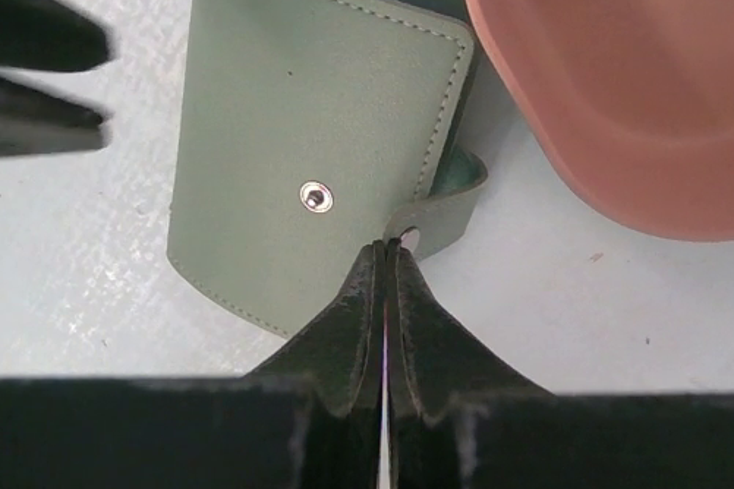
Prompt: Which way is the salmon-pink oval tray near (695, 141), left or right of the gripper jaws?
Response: right

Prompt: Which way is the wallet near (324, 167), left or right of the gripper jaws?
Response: left

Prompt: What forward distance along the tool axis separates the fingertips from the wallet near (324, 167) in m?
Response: 0.020

